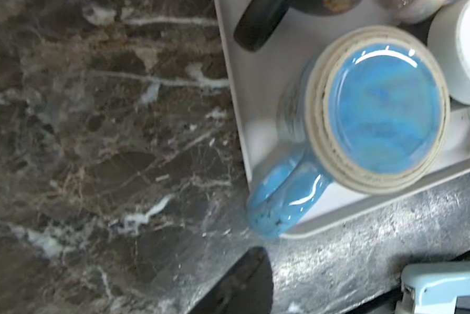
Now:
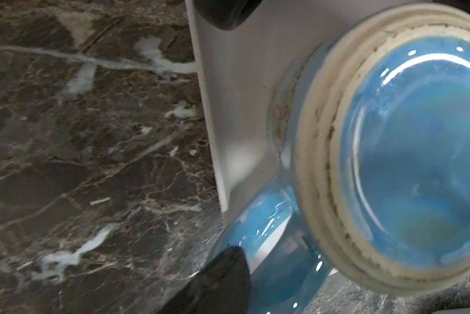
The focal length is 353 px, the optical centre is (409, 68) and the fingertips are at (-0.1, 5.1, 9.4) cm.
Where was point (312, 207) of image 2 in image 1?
[313, 135]
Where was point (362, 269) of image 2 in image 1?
[342, 170]
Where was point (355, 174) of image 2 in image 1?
[337, 121]
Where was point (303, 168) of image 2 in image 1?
[308, 114]
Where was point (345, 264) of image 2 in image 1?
[333, 168]
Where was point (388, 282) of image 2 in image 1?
[358, 180]
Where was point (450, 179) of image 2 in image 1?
[394, 125]
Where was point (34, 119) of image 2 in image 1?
[120, 121]
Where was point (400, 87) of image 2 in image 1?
[361, 72]
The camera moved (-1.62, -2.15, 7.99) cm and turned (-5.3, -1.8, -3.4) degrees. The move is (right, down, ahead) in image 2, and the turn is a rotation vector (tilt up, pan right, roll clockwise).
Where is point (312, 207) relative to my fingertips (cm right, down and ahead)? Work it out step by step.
In image 1: (313, 135)
Lens distortion: small
Without the rotation = (313, 135) rotated by (5.3, 1.8, 3.4) degrees = (323, 96)
Shift in y = 96 - 207 = -111 px
Pixels from centre = 96 - 68 = 28 px
Depth = (focal length * move down - pixels from centre * move ahead) / shift = (353 * (-2.15) - 28 * 7.99) / (-111) = (-758.95 - 223.72) / (-111) = -982.67 / (-111) = 8.9 cm
Right of the camera ~ -2.4 cm
Down from the camera ~ 3.3 cm
Offset = (right, down, depth) - fingertips = (-2.4, 3.3, 8.9) - (-0.1, 5.1, 9.4) = (-2.3, -1.8, -0.5) cm
If I closed now, would that point be between the fingertips? no
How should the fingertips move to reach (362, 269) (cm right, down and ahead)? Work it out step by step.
In image 1: (342, 170)
Lens distortion: small
Without the rotation = (342, 170) rotated by (5.3, 1.8, 3.4) degrees = (350, 131)
Shift in y = 131 - 269 = -138 px
Pixels from centre = 131 - 68 = 63 px
Depth = (focal length * move down - pixels from centre * move ahead) / shift = (353 * (-2.15) - 63 * 7.99) / (-138) = (-758.95 - 503.37) / (-138) = -1262.32 / (-138) = 9.1 cm
Right of the camera ~ -1.2 cm
Down from the camera ~ 4.8 cm
Offset = (right, down, depth) - fingertips = (-1.2, 4.8, 9.1) - (-0.1, 5.1, 9.4) = (-1.1, -0.3, -0.3) cm
If I closed now, would that point be between the fingertips? yes
